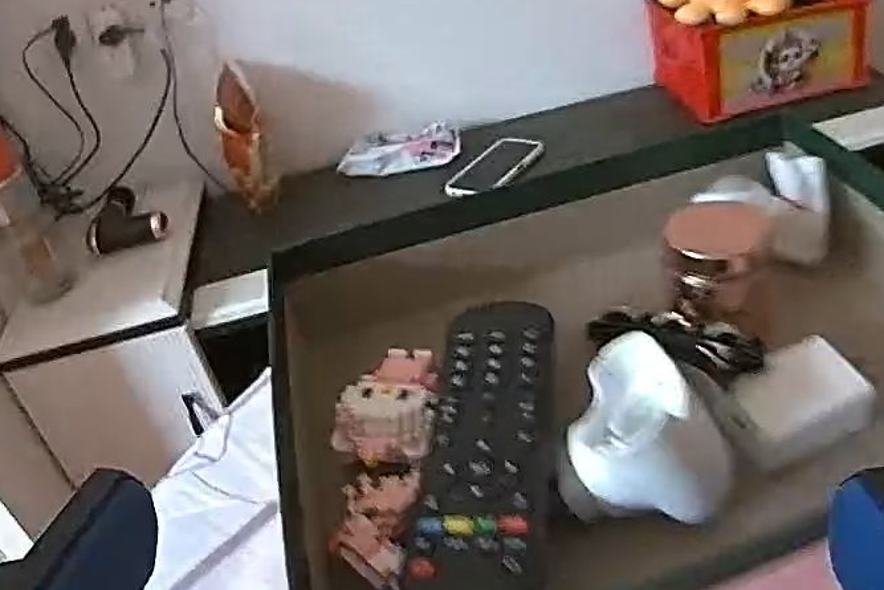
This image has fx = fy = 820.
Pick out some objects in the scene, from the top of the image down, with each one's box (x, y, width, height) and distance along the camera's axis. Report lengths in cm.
white smartphone: [444, 138, 101, 60], 122.1 cm
white plastic device: [694, 147, 137, 119], 35.7 cm
rose gold jar: [663, 200, 110, 122], 31.9 cm
black coiled cable: [587, 308, 179, 79], 29.9 cm
white plastic device: [559, 331, 175, 194], 23.7 cm
white power adapter: [713, 335, 163, 138], 28.0 cm
pink cartoon figurine: [331, 349, 105, 118], 30.8 cm
pink cartoon figurine: [346, 471, 74, 65], 27.4 cm

